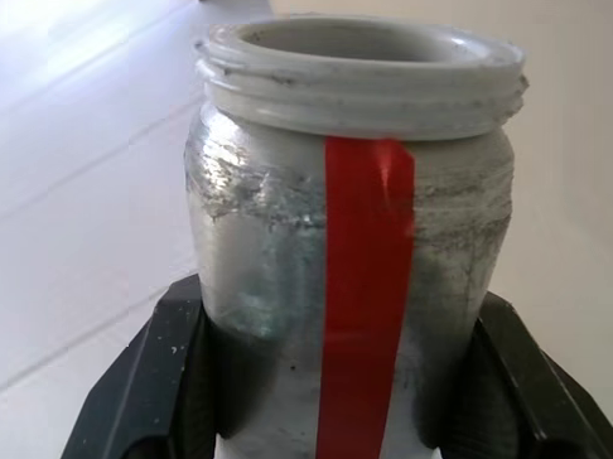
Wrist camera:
**From where this photo was taken, how far away is the spot at x=286, y=363 (mm)?**
64

**How far is it from the spot at x=459, y=344 over to the spot at x=297, y=342 (mm)?**
23

**Quick one: depth of the spot at x=382, y=402 (mm)?**
67

**In this picture, how far from the camera is the spot at x=453, y=285 (mm)?**
62

